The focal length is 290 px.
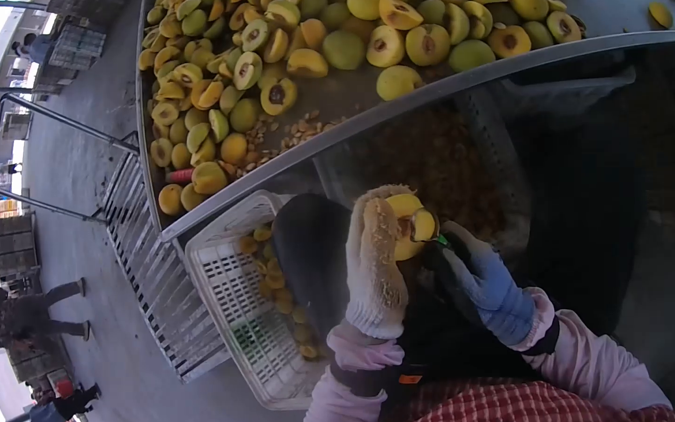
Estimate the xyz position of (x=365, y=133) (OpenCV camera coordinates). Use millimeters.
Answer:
(79, -221, 809)

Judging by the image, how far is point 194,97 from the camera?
45.8 cm

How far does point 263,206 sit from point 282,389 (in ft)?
1.743

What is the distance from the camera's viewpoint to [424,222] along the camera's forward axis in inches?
10.10

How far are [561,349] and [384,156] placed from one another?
65.0 centimetres

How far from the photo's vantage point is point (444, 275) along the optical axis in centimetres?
24.6

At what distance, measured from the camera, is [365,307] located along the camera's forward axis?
0.833 ft

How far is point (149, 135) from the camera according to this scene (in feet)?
1.690

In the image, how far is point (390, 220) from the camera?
236 mm

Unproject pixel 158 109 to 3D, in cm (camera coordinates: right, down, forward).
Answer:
(-36.3, -21.4, 48.0)

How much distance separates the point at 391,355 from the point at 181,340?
1.000 meters

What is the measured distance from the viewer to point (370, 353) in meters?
0.261

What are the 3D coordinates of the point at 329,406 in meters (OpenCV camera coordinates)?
(-0.011, 0.211, 0.262)

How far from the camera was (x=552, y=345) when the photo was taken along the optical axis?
0.207 metres

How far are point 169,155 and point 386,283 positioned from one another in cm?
50.6

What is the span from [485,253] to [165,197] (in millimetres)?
531

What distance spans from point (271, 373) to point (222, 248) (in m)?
0.405

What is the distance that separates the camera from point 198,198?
0.463 meters
